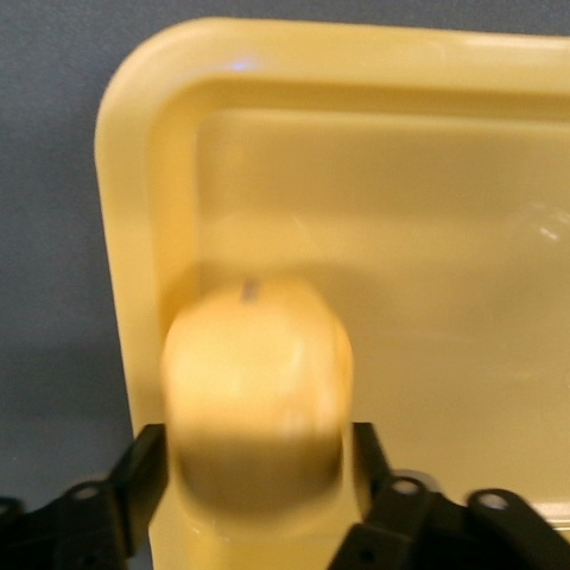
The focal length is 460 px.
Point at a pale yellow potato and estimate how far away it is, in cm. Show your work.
Pixel: (258, 380)
Opposite edges: (248, 283), (270, 513)
Size in pixels = √((270 - 248)² + (513 - 283)²) = 231 px
Real size ≈ 6.9 cm
Distance = focal length · real size / size in pixels = 460 · 6.9 / 231 = 13.7 cm
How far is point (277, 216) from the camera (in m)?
0.167
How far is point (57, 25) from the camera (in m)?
0.142
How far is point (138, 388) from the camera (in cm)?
16.5
